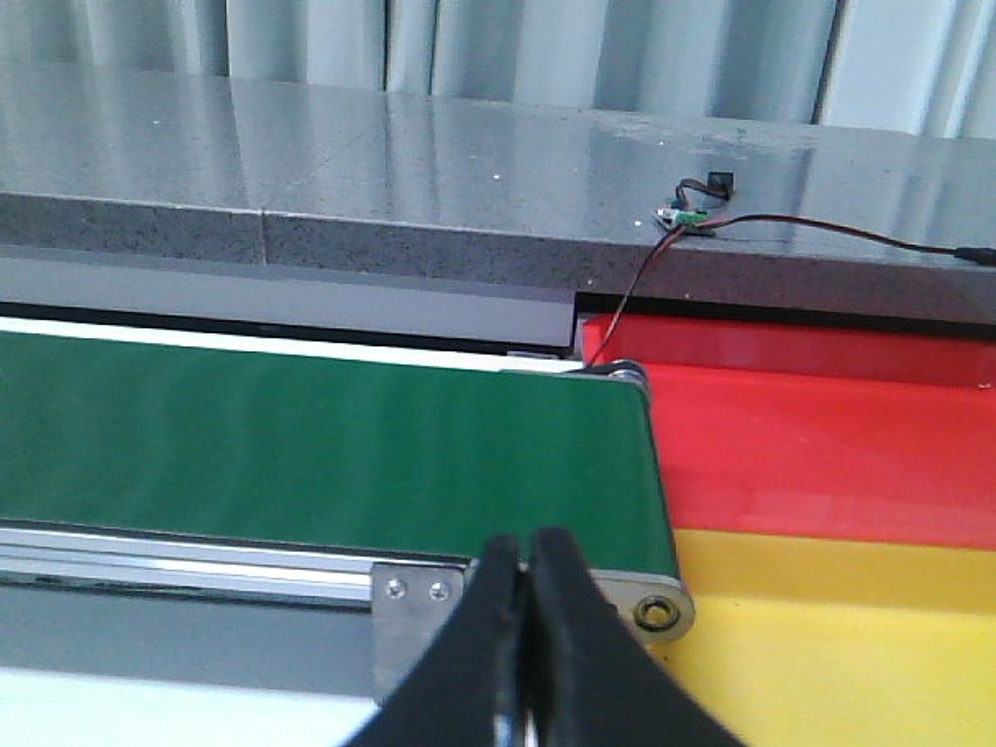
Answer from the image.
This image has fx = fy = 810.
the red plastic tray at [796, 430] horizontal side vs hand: Right
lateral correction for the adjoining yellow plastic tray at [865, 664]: Right
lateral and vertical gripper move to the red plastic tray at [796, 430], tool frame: Right by 174 mm, down by 148 mm
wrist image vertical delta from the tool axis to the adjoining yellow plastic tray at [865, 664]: Down by 165 mm
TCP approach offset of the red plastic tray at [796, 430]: 384 mm
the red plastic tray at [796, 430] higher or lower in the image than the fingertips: Higher
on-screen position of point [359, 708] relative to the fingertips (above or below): Below
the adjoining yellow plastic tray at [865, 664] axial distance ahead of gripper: 184 mm
